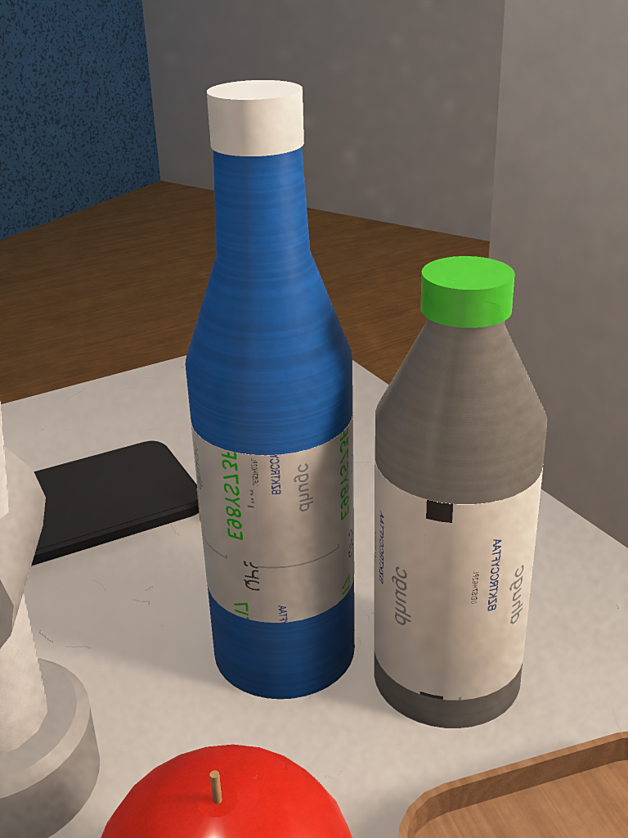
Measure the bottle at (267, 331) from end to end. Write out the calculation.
True size ≈ 23.4 cm
Edge pixels: (264, 80), (273, 698)
Apparent size = √((273 − 264)² + (698 − 80)²) = 618 px
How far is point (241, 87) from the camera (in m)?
0.315
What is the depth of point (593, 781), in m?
0.356
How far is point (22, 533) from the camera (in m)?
0.310
